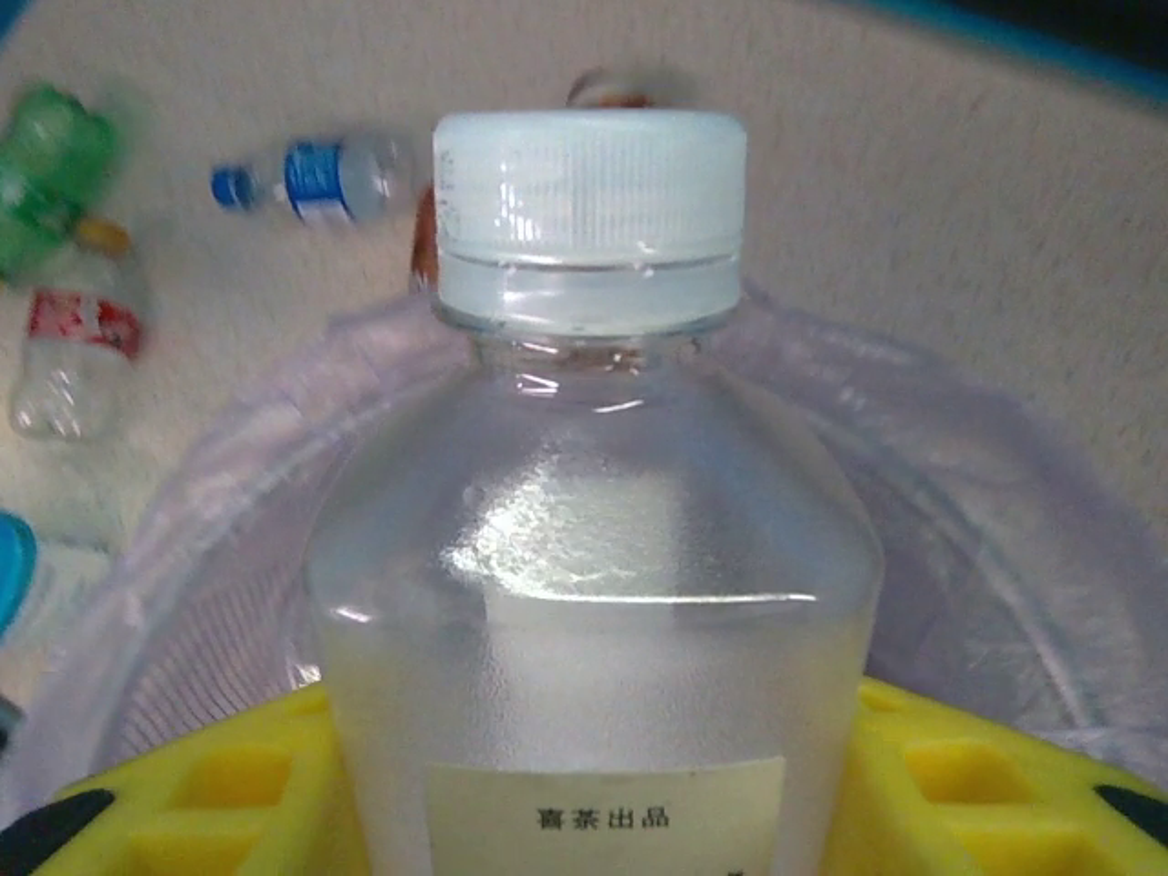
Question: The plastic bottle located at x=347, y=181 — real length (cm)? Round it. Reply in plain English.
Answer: Looks like 14 cm.

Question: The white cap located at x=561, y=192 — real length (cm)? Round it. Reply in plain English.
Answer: Looks like 3 cm.

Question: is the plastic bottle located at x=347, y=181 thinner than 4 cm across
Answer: no

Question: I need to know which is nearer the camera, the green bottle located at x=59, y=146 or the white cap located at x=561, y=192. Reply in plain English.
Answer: The white cap is nearer the lens.

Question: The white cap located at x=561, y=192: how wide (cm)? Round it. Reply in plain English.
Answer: 2 cm, roughly.

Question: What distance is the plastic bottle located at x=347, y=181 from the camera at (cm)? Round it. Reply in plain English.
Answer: Around 47 cm.

